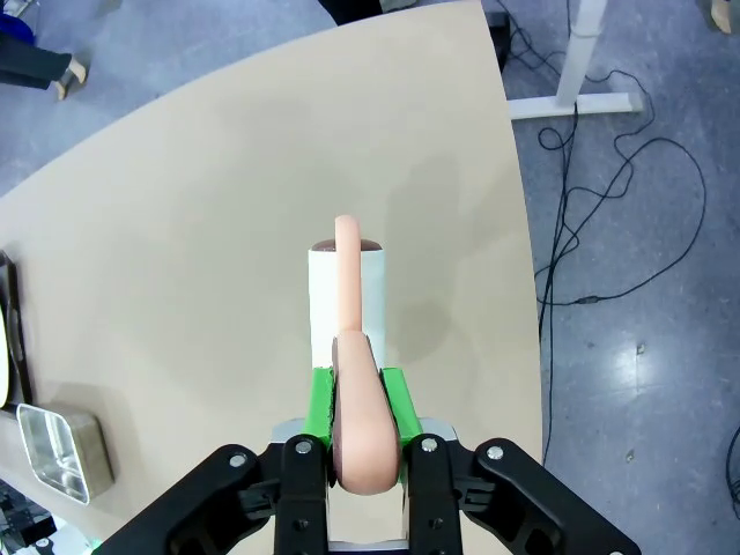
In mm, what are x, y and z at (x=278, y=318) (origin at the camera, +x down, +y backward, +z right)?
(30, -354, -81)

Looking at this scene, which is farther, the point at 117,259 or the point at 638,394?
the point at 638,394

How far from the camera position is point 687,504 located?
2.985 ft

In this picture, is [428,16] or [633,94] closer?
[428,16]

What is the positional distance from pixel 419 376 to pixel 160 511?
0.840 ft

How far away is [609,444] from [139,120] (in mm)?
1291

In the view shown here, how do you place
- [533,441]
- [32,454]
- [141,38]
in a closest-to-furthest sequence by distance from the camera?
[533,441]
[32,454]
[141,38]

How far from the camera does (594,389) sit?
101.2 centimetres

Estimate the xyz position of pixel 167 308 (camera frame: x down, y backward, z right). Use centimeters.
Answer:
(2.6, -39.5, -21.1)

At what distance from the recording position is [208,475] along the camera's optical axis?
3.55 inches

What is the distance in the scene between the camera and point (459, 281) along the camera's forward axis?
30.5 centimetres

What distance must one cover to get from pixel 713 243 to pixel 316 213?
1.151 meters

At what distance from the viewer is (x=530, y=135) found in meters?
1.039

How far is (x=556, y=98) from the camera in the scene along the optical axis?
37.64 inches

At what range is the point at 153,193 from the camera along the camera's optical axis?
39.7 centimetres

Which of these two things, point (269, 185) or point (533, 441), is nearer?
point (533, 441)

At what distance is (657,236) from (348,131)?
100.8 centimetres

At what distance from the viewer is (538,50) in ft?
3.330

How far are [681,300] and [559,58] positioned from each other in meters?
0.766

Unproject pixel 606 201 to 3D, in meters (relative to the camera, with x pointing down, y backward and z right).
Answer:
(-0.219, -0.987, 0.630)

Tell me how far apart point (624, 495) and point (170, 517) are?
134.4 centimetres

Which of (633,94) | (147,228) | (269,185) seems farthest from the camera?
(633,94)

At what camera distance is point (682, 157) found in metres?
0.907
